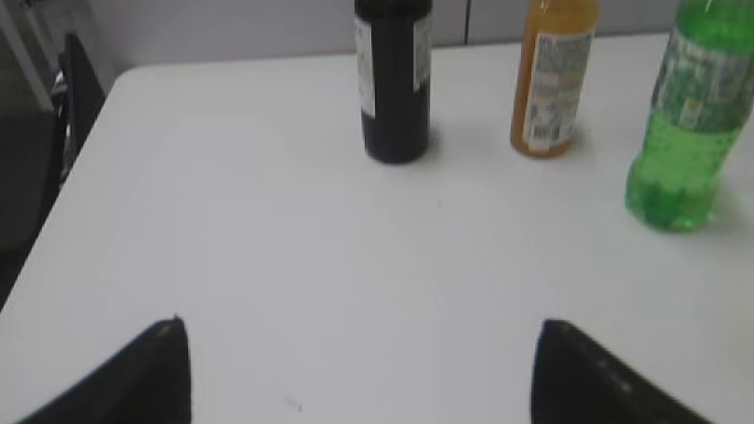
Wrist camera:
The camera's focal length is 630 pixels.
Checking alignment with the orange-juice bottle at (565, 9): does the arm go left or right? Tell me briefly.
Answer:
My answer: right.
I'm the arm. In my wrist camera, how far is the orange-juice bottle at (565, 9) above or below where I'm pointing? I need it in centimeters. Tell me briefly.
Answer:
4.3 centimetres up in the wrist view.
